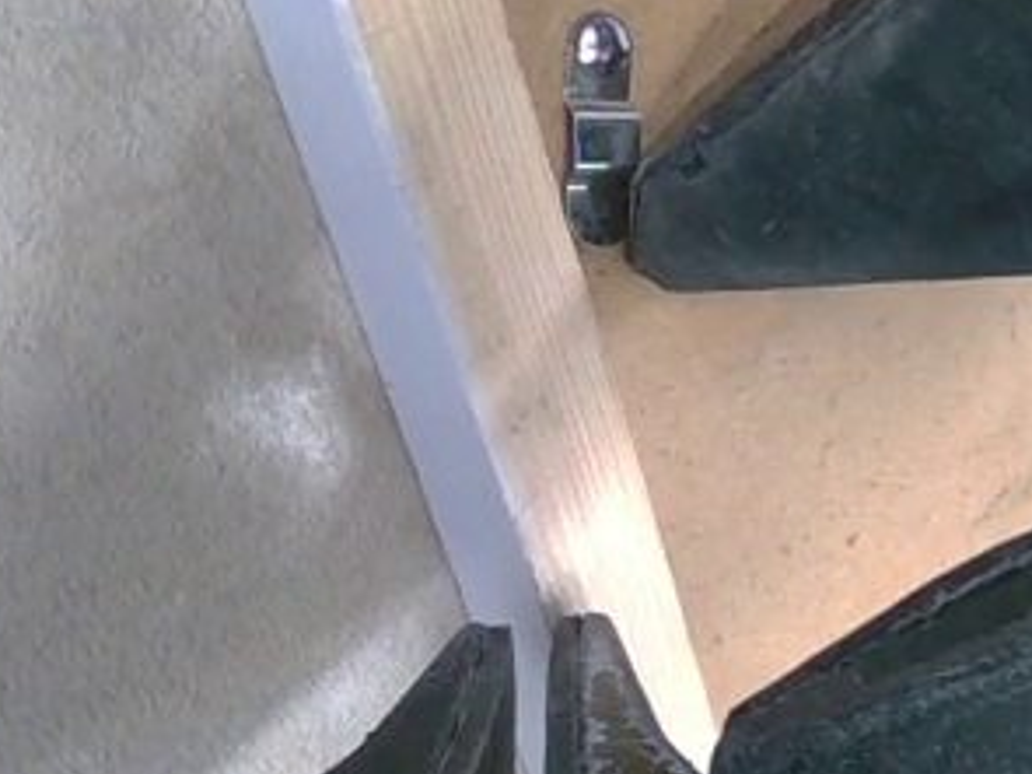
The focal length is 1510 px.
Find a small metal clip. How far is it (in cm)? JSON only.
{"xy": [596, 92], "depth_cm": 14.8}
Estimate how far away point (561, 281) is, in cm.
13.9
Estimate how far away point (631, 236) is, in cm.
15.2
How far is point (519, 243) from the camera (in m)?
0.136
